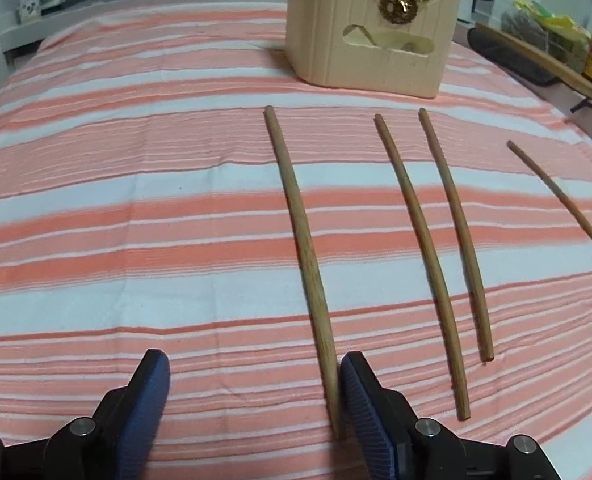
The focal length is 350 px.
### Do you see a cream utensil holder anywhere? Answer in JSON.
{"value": true}

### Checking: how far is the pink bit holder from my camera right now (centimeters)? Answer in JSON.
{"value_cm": null}

